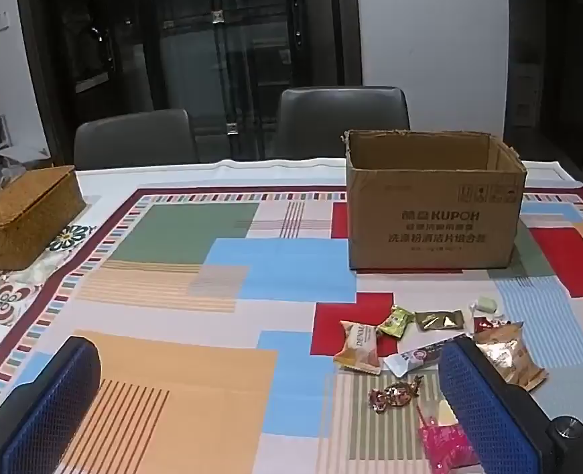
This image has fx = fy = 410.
Which is at less depth: the spot at pixel (85, 23) or the spot at pixel (106, 247)? spot at pixel (106, 247)
Estimate the camera's range to the spot at pixel (110, 300). Measure in centimeters. Number only. 53.4
I want to know how far the lidded woven basket at (23, 220) is from the camera. Measure in centimeters. Number only. 61.2
From where this photo was taken, how far away is the spot at pixel (431, 270) (centimeters)? Number only. 54.7
